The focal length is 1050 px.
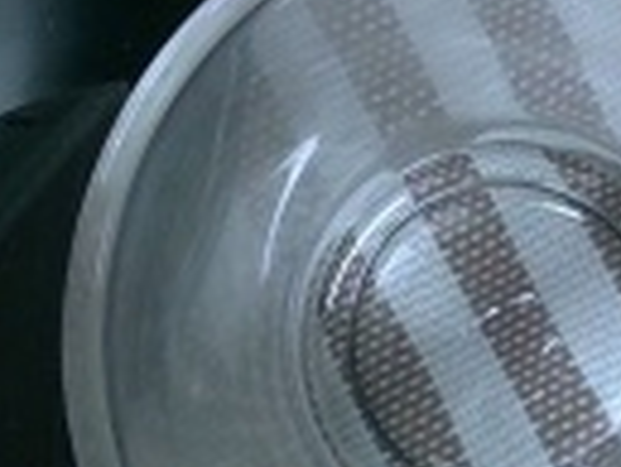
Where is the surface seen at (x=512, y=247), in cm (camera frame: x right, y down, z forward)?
(3.2, 0.2, 16.2)

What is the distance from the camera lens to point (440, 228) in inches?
6.36

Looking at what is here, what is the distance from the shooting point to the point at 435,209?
6.30 inches

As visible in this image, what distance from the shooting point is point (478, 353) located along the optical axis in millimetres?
160

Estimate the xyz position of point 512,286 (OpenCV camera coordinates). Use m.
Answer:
(0.031, 0.008, 0.161)

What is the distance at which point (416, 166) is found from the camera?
0.155 meters

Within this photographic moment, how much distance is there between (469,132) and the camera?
0.495ft

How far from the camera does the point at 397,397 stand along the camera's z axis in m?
0.159

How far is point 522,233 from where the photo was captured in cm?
16.2

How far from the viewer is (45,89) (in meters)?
0.166

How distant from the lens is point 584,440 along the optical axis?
0.517 feet
